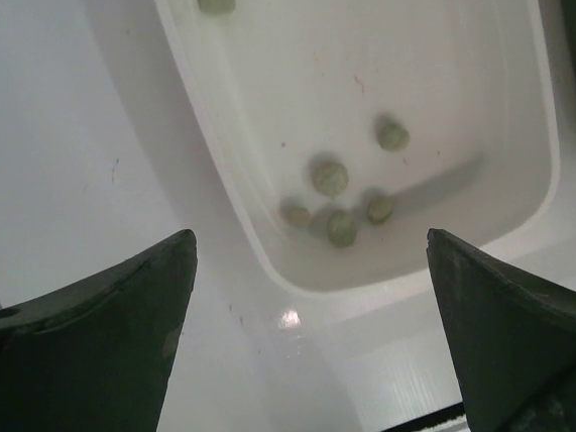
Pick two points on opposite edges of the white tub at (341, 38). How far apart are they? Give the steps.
Physical size ≈ 29.1 cm
Opposite edges: (200, 126), (546, 63)
Apparent size = √((546 − 200)² + (126 − 63)²) = 352 px
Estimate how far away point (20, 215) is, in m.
0.387
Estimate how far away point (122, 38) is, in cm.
35.8
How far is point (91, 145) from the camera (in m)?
0.377
